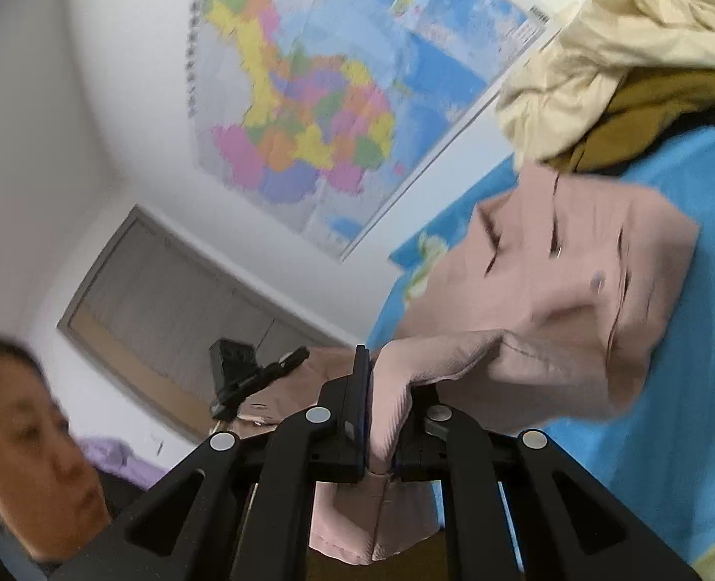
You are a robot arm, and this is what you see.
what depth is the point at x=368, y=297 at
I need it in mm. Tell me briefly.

The distance between the lens and the point at x=368, y=297 is 1245 millimetres.

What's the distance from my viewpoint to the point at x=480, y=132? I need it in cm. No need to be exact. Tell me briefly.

Relative to the camera, the point at x=480, y=132 sits at a depth of 45 centimetres.

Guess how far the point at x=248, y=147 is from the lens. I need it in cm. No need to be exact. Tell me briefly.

Looking through the camera, the point at x=248, y=147 is about 76 centimetres away.

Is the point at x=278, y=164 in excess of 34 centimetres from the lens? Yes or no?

Yes

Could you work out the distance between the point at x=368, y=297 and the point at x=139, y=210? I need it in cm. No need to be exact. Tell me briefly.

From the point at x=368, y=297 to the point at x=139, y=210 it is 159 centimetres.

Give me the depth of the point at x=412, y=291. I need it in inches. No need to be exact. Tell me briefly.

The point at x=412, y=291 is at a depth of 29 inches.

